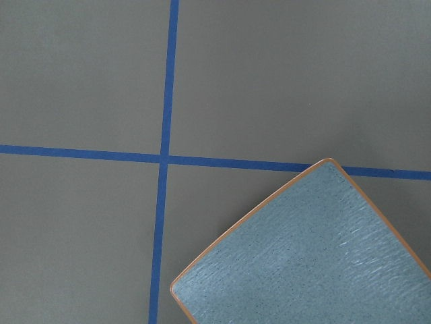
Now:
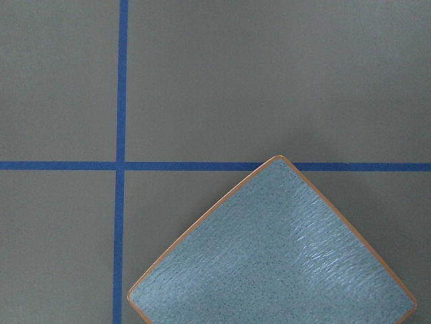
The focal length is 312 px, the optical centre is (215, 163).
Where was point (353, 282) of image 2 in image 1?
[395, 292]
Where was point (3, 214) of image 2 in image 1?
[49, 199]
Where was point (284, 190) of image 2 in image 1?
[331, 194]
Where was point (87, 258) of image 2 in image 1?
[127, 247]
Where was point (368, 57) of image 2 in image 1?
[422, 62]
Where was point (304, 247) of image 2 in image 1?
[346, 253]
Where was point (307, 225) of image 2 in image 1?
[352, 231]
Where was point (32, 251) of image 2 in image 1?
[75, 236]
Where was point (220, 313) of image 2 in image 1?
[257, 312]
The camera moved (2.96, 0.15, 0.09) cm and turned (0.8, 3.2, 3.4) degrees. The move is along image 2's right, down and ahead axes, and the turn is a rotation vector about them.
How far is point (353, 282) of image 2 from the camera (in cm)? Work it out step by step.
In image 1: (395, 292)
Lens distortion: small
With the camera's turn undone = (395, 292) rotated by (-0.8, -3.2, -3.4) degrees = (381, 283)
Disparity in x = 381 − 353 = 28 px
Pixels from centre = 381 − 215 = 166 px
Depth = (focal length × move right − pixels from centre × move ahead) / disparity = (312 × 2.96 − 166 × 0.09) / 28 = (923.52 − 14.94) / 28 = 908.58 / 28 = 32.4 cm
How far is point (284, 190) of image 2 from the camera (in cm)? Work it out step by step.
In image 1: (331, 194)
Lens distortion: small
With the camera's turn undone = (331, 194) rotated by (-0.8, -3.2, -3.4) degrees = (313, 191)
Disparity in x = 313 − 284 = 29 px
Pixels from centre = 313 − 215 = 98 px
Depth = (focal length × move right − pixels from centre × move ahead) / disparity = (312 × 2.96 − 98 × 0.09) / 29 = (923.52 − 8.82) / 29 = 914.7 / 29 = 31.5 cm
